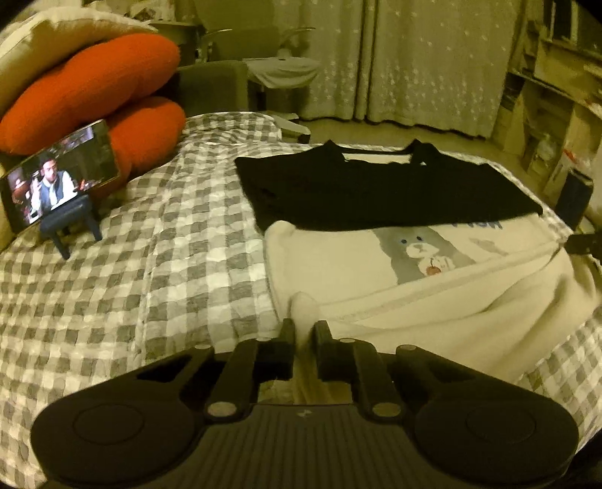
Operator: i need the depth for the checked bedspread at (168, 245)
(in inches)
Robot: 10.0 inches.
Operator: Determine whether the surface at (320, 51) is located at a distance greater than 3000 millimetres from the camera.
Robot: No.
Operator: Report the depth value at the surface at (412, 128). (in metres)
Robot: 1.839 metres.
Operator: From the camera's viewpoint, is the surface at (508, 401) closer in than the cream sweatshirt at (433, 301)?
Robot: Yes.
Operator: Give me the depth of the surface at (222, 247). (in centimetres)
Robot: 24.5 centimetres.
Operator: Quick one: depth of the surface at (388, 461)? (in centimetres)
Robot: 4.3 centimetres.
